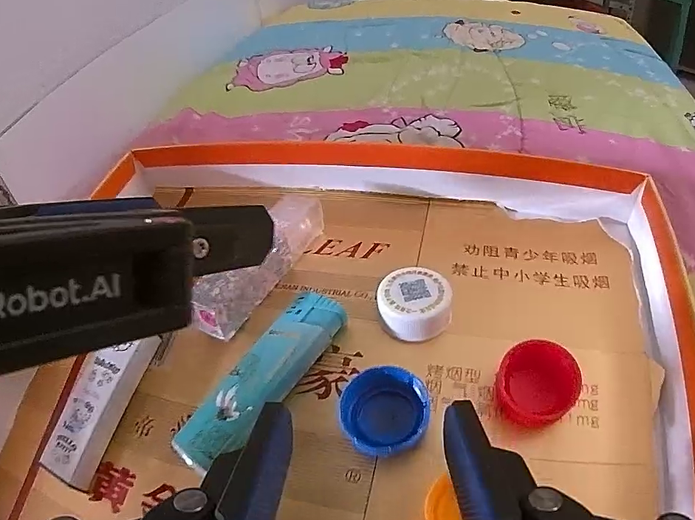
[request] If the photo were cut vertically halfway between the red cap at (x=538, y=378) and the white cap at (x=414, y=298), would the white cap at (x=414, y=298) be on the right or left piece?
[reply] left
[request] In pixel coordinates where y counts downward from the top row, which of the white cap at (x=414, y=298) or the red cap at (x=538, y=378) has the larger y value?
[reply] the red cap
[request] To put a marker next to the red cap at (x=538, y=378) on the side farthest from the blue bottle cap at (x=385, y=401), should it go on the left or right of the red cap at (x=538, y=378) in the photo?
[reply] right
